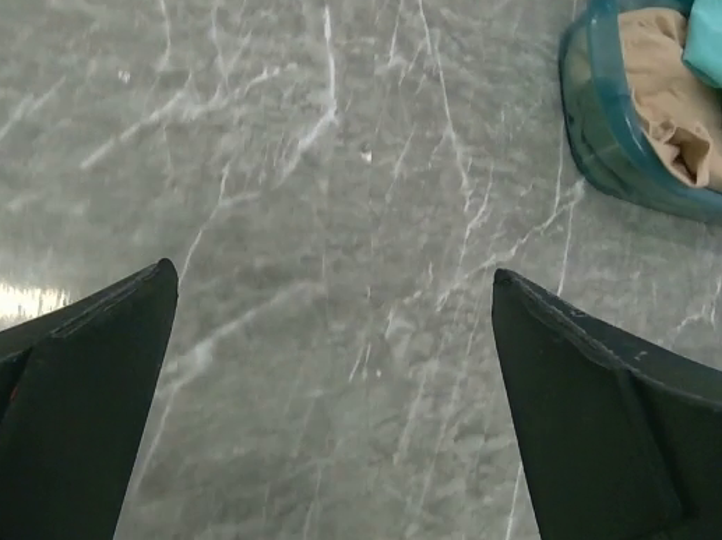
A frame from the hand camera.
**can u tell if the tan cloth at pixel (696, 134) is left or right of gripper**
Confirmed: right.

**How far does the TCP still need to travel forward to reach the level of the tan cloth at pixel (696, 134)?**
About 25.1 cm, forward only.

